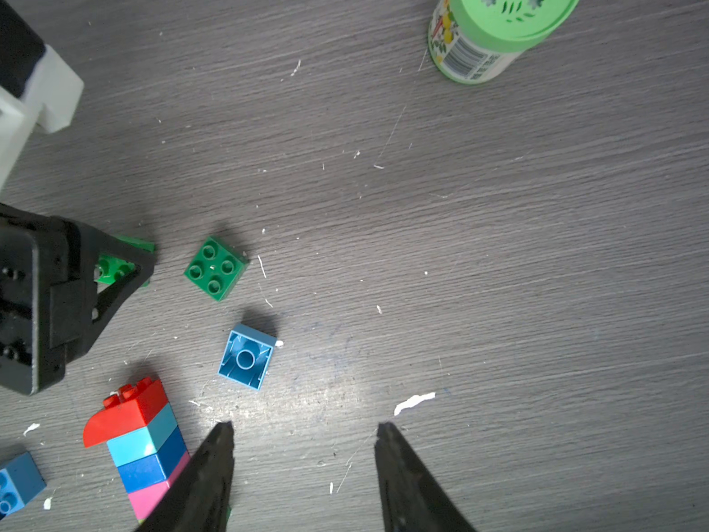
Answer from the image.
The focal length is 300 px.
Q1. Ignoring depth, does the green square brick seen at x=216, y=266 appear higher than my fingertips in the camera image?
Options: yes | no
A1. yes

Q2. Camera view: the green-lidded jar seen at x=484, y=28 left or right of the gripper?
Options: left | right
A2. right

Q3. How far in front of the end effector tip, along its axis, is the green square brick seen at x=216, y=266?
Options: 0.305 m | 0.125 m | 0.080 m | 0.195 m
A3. 0.125 m

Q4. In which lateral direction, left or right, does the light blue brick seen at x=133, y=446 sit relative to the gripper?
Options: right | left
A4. left

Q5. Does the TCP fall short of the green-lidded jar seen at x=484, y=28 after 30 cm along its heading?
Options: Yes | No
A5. No

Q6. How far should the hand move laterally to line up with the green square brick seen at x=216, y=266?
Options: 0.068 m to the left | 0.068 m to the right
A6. 0.068 m to the left

